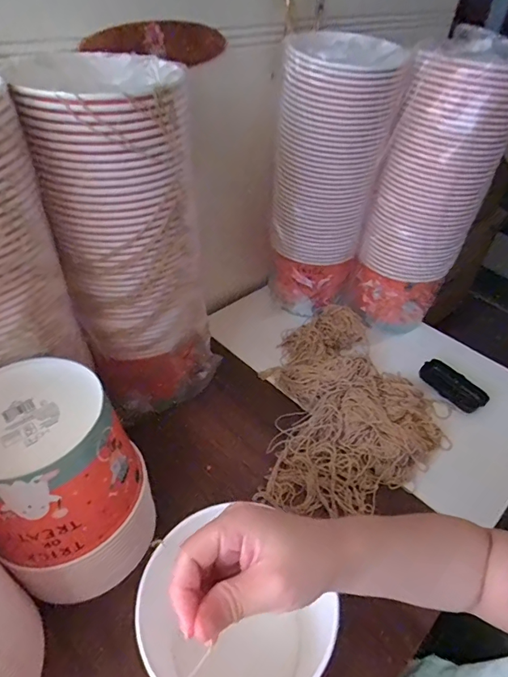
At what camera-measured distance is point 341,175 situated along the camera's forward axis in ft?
2.164

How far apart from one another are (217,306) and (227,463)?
0.385 metres

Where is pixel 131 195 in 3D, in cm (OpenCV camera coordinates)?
(-11.7, -13.6, 41.4)

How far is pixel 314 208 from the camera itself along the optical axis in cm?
71.3

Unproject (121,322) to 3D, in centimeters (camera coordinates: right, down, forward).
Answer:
(-15.6, -1.9, 50.4)

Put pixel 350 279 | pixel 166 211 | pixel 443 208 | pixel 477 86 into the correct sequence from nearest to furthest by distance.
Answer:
pixel 166 211 → pixel 477 86 → pixel 443 208 → pixel 350 279

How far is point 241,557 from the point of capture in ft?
0.768

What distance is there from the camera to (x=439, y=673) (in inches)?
17.15

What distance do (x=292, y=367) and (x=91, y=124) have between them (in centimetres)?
45.2

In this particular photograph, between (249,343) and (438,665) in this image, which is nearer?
(438,665)

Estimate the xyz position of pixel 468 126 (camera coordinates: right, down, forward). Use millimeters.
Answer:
(277, -273, 553)

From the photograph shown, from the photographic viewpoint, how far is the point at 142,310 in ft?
1.645

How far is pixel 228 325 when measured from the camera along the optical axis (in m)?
0.784

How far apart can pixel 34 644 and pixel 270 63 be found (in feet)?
2.470

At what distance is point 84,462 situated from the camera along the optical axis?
35.8 cm

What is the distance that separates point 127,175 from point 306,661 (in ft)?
1.642

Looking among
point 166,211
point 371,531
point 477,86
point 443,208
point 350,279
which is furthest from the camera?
point 350,279

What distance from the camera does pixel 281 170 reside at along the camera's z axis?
2.262 ft

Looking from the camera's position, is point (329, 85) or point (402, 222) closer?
point (329, 85)

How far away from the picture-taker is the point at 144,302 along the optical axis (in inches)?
19.53

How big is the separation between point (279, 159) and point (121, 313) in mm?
369

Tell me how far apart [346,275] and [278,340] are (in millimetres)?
165

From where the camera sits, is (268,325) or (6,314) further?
(268,325)
